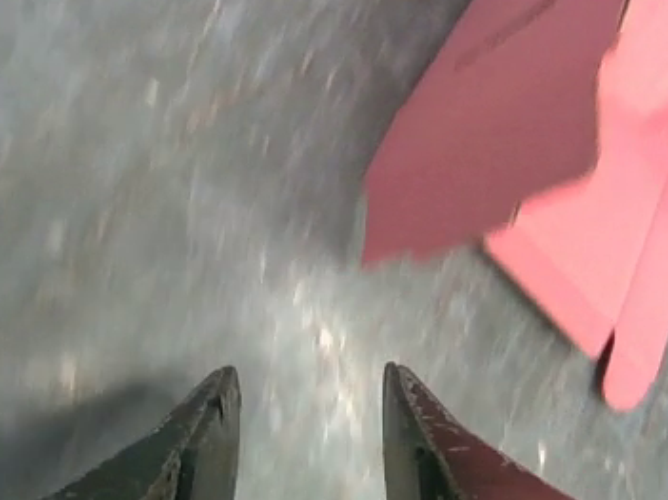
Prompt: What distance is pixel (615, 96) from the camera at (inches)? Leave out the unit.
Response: 5.7

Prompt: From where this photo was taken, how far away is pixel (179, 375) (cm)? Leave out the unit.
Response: 15.5

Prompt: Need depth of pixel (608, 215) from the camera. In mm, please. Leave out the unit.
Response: 253

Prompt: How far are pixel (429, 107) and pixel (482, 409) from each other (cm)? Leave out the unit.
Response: 8.4

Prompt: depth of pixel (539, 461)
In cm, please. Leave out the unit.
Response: 21.7

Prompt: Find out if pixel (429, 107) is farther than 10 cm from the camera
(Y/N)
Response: Y.

